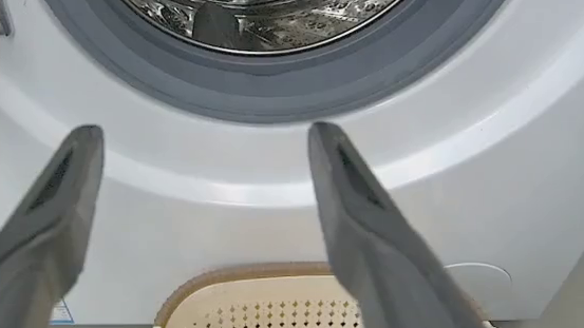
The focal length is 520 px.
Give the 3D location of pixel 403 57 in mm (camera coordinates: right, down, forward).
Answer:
(81, -79, 393)

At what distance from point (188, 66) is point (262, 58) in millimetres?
77

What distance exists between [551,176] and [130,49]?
36.1 cm

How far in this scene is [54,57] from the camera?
365mm

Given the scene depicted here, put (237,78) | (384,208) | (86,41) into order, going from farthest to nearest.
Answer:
(237,78)
(86,41)
(384,208)

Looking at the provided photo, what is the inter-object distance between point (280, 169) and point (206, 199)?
0.233 feet

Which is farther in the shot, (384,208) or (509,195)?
(509,195)

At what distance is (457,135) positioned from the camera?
0.45 m

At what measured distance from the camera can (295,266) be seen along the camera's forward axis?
522 mm

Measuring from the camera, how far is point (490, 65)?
40.4cm

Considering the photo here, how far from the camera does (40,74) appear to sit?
1.221ft

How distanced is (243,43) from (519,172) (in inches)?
10.17

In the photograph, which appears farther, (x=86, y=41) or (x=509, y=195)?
(x=509, y=195)

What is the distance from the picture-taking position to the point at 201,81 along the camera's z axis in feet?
1.33

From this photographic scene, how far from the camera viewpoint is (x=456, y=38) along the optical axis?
383mm

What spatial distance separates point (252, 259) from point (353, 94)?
20.4cm

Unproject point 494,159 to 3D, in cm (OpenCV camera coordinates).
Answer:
(16.1, -0.4, 44.4)

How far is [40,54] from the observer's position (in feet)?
1.18

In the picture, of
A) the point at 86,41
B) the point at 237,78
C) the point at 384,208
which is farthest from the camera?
the point at 237,78

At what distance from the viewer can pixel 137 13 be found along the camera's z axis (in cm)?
41.7

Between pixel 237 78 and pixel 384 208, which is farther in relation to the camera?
pixel 237 78

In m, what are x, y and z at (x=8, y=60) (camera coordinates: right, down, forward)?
(-0.215, -0.077, 0.361)

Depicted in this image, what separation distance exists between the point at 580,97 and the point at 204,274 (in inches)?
13.75
